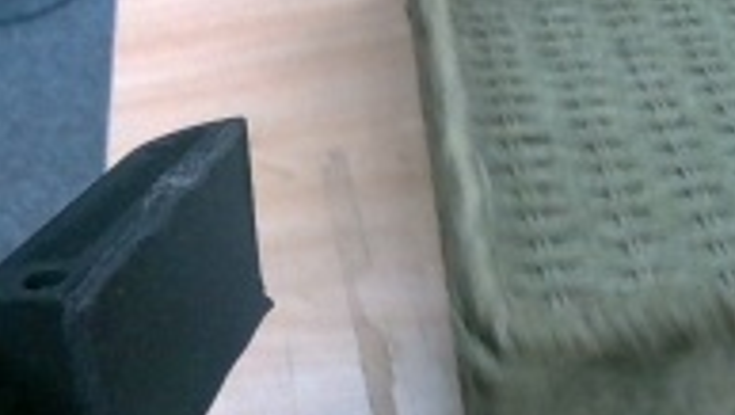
Q: How far is pixel 135,85 from me, looking through this camera?
A: 34.1 cm
Q: How far do you reckon pixel 62,333 is from pixel 74,363?
A: 0.3 cm
Q: From where this photo was taken, how far away is pixel 698,215?
A: 26.7 cm
Q: At what distance from the camera does pixel 717,97 appear?
A: 29.8 cm
Q: camera to pixel 397,154 distance pls
A: 30.3 cm
Q: Give an estimate of the distance between pixel 135,85 and pixel 698,215.
A: 22.1 cm
Q: From this vantage point, how far off is pixel 43,287?
A: 7.3 cm
Q: Determine the distance from pixel 717,97 to pixel 43,287.
A: 28.0 cm
